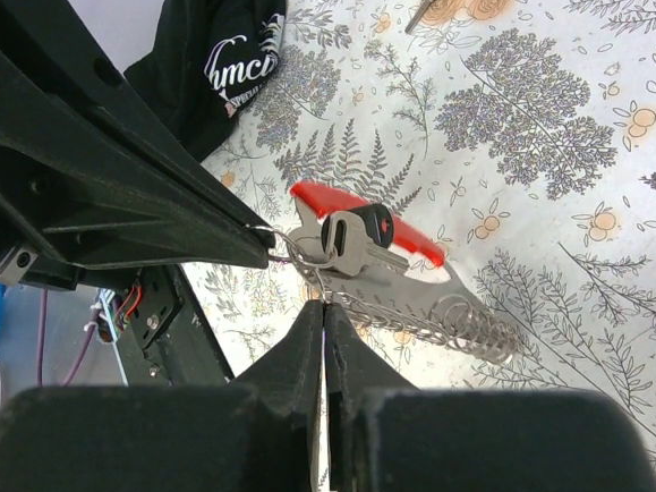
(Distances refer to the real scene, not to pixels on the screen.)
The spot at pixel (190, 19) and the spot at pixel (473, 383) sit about sixteen inches from each other.
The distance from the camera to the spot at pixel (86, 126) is five inches.
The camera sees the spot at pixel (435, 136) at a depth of twelve inches.
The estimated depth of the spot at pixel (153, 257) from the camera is seven inches.
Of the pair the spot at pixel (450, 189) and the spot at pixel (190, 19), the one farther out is the spot at pixel (190, 19).
